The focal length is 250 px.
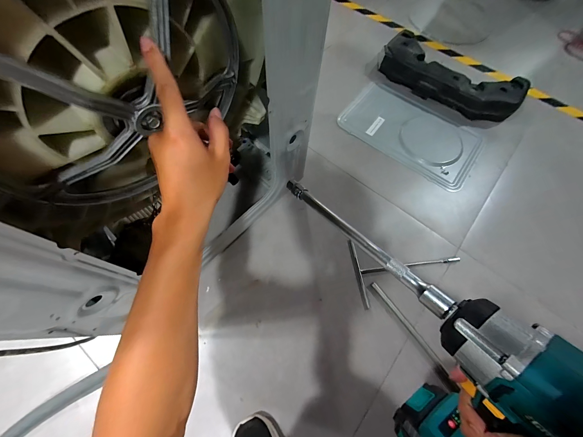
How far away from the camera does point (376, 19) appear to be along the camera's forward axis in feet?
3.697

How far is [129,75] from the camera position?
223 millimetres

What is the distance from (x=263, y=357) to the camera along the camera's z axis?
57.4 centimetres

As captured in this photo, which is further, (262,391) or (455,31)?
(455,31)

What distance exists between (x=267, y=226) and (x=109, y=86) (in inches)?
19.42

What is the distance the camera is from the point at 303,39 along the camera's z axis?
0.314m

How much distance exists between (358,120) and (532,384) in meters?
0.835

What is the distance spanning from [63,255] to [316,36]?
402 mm

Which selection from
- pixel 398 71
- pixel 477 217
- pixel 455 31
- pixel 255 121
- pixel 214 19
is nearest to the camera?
pixel 214 19

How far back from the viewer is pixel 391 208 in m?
0.725

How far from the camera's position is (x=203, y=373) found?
551 millimetres

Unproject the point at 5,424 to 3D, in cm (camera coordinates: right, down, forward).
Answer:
(-60.6, 43.8, 52.6)

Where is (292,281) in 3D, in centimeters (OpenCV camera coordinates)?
(0.4, 16.3, 64.1)

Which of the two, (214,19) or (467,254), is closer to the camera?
(214,19)

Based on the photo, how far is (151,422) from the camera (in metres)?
0.195

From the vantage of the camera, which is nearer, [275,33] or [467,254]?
[275,33]

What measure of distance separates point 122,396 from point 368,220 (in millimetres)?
650

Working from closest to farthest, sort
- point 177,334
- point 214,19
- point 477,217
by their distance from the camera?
point 177,334, point 214,19, point 477,217

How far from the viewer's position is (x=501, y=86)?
83.5cm

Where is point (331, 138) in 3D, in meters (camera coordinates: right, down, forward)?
(0.127, -0.254, 0.787)

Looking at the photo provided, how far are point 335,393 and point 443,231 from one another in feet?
1.680

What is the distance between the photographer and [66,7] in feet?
0.584

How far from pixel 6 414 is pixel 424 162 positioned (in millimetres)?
1244
